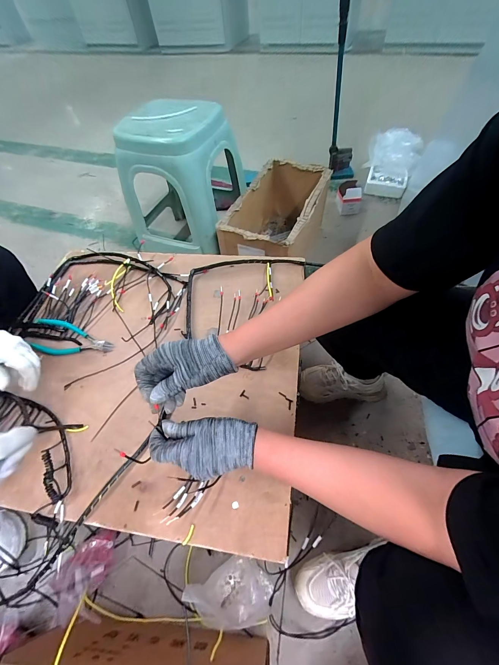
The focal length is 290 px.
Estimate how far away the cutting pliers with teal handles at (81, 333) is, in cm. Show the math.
Opposite edges: (32, 343), (108, 352)
Real span ≈ 16.5 cm
Apparent span = √((108 − 32)² + (352 − 343)²) = 77 px
Distance from the camera = focal length × real span / apparent span = 290 × 16.5 / 77 = 62.1 cm
